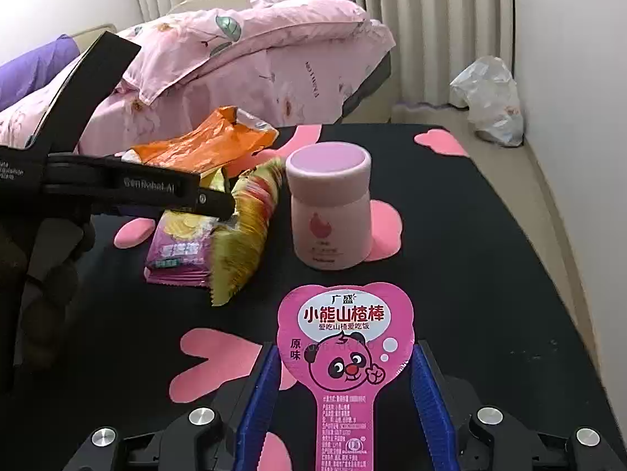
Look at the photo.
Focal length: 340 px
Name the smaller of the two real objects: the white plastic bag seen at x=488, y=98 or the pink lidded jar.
The pink lidded jar.
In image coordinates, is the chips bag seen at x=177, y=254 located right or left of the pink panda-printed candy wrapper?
Left.
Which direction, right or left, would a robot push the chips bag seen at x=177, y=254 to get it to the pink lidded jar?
Right.
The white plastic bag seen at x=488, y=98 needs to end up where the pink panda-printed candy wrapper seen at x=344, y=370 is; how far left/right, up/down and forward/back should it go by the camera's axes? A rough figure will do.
685 mm left, 826 mm down, 1271 mm back.
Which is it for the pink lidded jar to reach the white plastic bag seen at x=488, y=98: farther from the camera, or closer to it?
Farther.
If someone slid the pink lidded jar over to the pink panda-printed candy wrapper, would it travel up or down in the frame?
Down.
